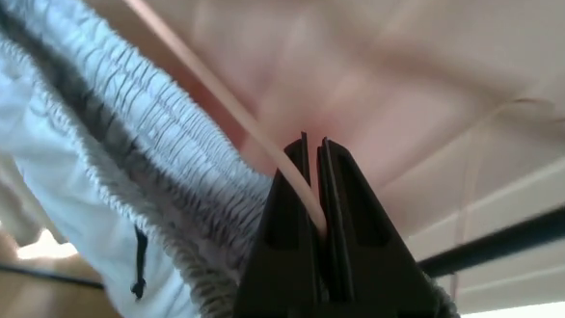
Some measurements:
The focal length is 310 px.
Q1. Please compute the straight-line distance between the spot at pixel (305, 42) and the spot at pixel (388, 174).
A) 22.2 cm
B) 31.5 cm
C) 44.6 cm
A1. B)

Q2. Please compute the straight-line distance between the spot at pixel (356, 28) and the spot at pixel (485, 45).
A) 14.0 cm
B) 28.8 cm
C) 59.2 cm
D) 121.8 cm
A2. A)

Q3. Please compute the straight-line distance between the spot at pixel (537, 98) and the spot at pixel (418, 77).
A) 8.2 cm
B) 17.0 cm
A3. B)

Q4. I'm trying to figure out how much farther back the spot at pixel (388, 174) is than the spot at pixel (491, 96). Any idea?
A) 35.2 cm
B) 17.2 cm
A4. B)

